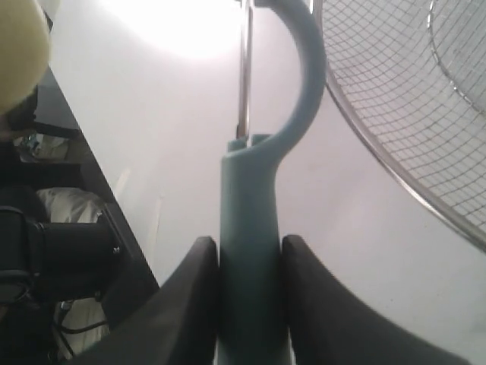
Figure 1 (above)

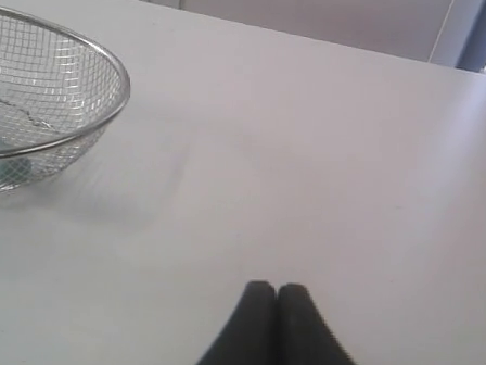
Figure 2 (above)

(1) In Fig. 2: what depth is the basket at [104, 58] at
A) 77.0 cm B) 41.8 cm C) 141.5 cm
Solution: B
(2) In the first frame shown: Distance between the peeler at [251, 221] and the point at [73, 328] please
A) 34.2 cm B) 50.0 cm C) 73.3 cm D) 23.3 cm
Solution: B
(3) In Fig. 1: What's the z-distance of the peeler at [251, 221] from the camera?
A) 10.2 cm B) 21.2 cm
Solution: A
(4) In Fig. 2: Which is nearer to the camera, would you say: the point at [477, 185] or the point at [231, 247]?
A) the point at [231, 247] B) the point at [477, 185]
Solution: A
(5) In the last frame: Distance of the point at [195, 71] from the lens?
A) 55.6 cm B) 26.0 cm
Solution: A
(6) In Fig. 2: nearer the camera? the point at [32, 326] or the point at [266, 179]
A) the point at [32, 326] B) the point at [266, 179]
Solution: A
